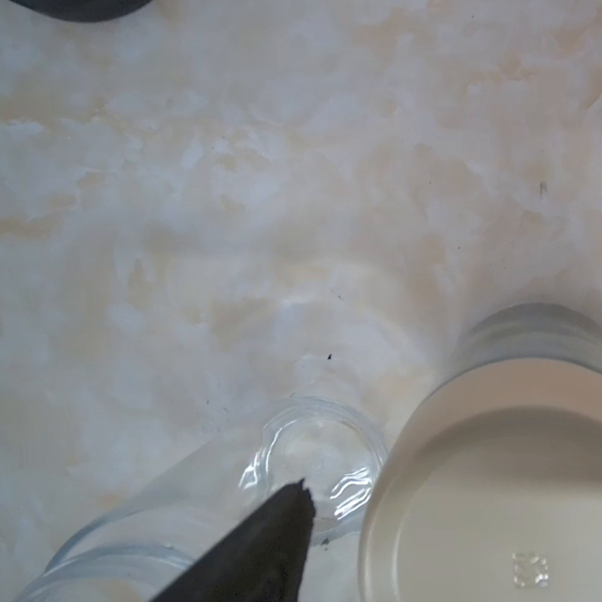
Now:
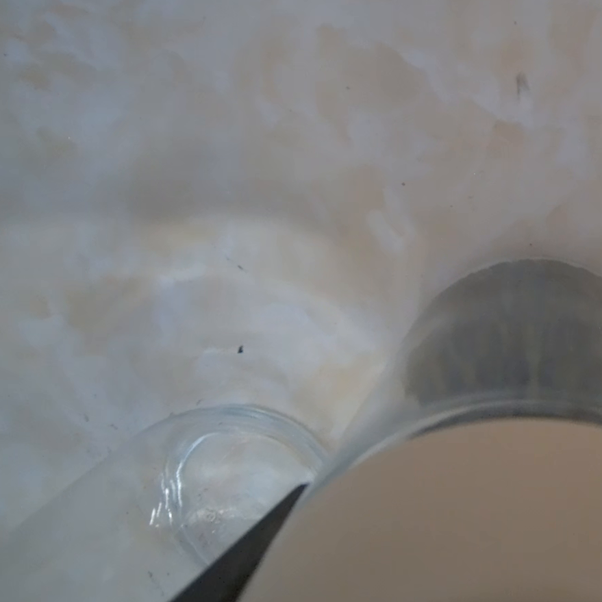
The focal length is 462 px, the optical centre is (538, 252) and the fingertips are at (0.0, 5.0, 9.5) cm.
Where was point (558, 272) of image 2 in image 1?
[561, 309]
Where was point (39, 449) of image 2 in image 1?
[167, 423]
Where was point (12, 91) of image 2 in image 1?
[211, 170]
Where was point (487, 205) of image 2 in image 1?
[514, 265]
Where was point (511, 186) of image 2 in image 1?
[532, 254]
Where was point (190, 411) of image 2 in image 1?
[286, 399]
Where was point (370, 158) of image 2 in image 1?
[439, 229]
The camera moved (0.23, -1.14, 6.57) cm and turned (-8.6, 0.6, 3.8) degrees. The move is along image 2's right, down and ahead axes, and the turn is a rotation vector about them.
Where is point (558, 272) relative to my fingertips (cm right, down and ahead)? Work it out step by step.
Same point in image 1: (561, 309)
Lens distortion: small, but non-square pixels can throw off triangulation
Depth: about 14.8 cm
Right of the camera = (x - centre x) * depth / focal length = (558 - 538) * 14.8 / 462 = 0.6 cm
Down from the camera = (y - centre y) * depth / focal length = (272 - 252) * 14.8 / 462 = 0.6 cm
From the fingertips = (right, down, depth) - fingertips = (0.6, 0.6, 14.8) - (0.0, 5.0, 9.5) = (0.6, -4.4, 5.3) cm
Between the fingers? no
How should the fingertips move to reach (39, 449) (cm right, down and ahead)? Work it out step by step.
Same point in image 1: (167, 423)
Lens distortion: small
Corrected for the turn = (167, 423) rotated by (8.6, -0.6, -3.8) degrees = (186, 372)
Parallax in x = 186 - 39 = 147 px
Pixels from centre = 186 - 538 = -352 px
Depth = (focal length * move right - pixels from centre * move ahead) / parallax = (462 * 0.23 - (-352) * 6.57) / 147 = (106.26 - (-2312.64)) / 147 = 2418.9 / 147 = 16.5 cm
Right of the camera: about -17.9 cm
Down from the camera: about 6.6 cm
From the fingertips = (right, down, depth) - fingertips = (-17.9, 6.6, 16.5) - (0.0, 5.0, 9.5) = (-17.9, 1.6, 7.0) cm
Between the fingers? no
